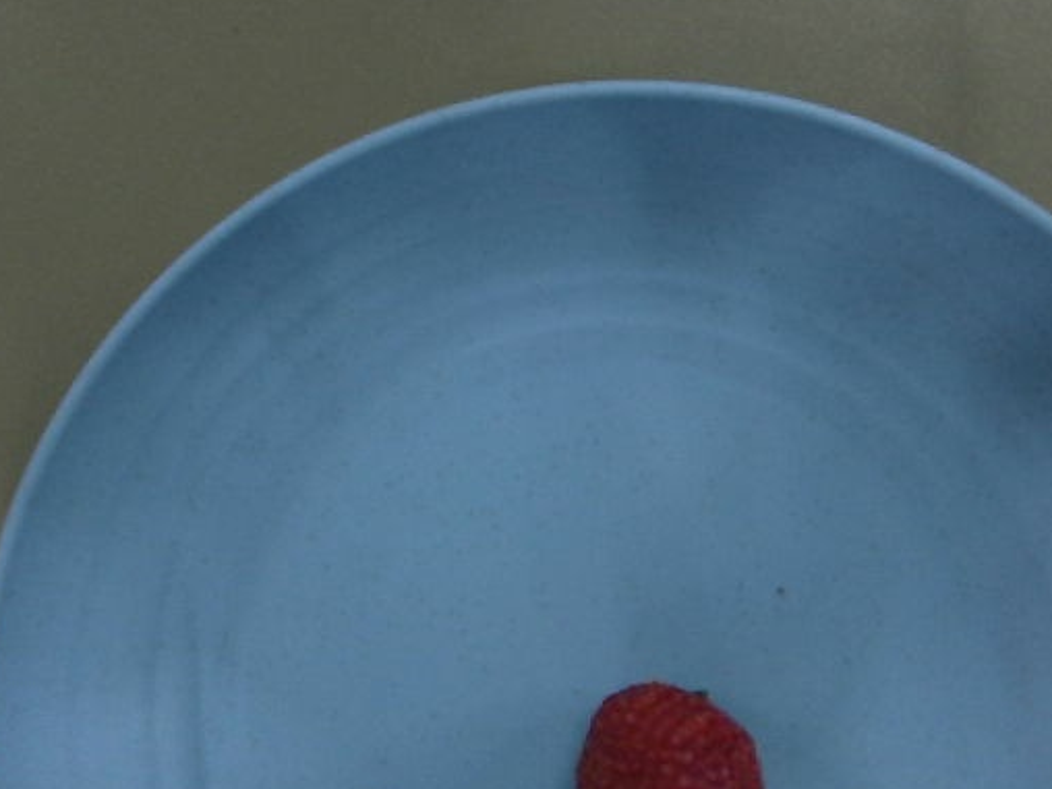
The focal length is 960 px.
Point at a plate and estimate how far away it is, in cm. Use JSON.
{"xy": [558, 402], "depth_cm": 18.2}
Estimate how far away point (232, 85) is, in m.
0.20
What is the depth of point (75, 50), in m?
0.20
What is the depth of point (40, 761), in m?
0.17
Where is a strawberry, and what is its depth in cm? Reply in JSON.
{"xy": [671, 754], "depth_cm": 17.0}
